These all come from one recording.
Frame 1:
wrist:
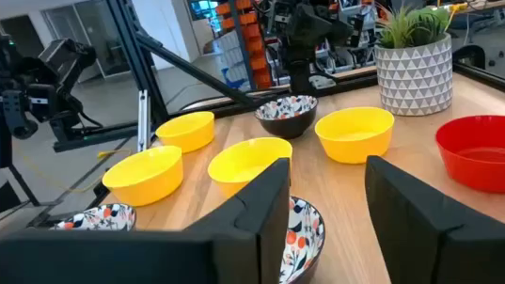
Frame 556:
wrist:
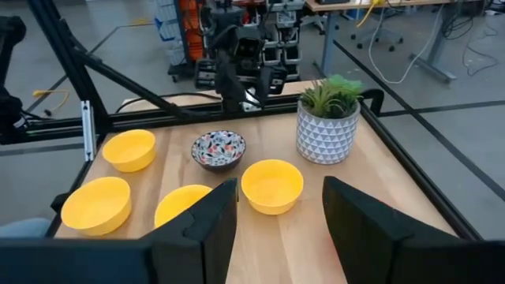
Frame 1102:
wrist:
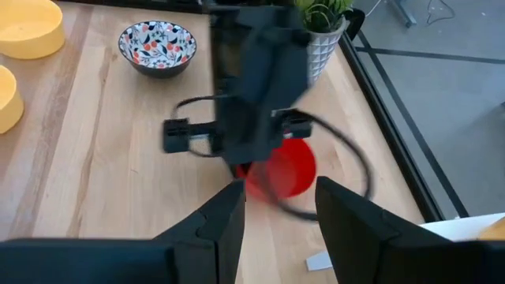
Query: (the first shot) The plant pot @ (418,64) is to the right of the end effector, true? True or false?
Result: true
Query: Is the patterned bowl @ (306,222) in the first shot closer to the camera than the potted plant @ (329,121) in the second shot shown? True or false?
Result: true
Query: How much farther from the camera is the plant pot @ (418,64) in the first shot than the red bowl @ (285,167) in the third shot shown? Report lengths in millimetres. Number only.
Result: 133
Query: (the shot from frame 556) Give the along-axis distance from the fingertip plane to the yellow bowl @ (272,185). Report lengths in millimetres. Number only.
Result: 372
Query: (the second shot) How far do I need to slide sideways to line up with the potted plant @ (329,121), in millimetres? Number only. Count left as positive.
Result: -137
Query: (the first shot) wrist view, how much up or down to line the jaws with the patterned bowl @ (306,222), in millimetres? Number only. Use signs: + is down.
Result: 142
